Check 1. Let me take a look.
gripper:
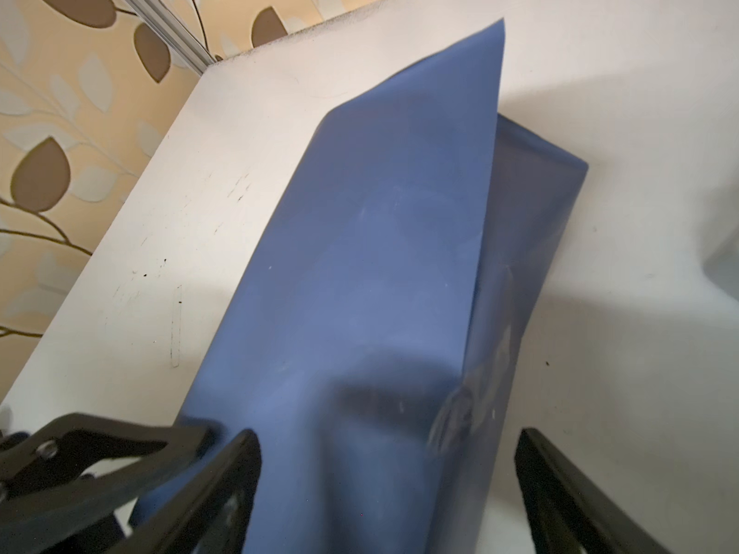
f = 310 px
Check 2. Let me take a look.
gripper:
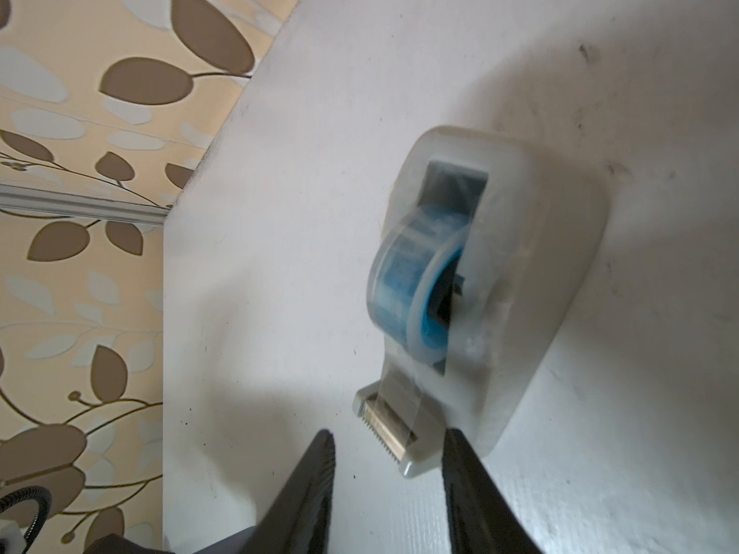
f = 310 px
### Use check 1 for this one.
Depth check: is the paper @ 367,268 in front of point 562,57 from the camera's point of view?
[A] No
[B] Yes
[B]

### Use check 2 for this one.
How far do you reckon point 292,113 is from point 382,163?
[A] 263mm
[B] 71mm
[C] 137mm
[C]

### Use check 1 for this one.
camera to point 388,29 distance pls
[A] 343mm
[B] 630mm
[A]

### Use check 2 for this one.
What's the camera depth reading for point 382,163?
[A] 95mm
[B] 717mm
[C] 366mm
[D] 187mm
[D]

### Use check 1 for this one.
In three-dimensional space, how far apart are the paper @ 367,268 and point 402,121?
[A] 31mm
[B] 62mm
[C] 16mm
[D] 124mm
[B]

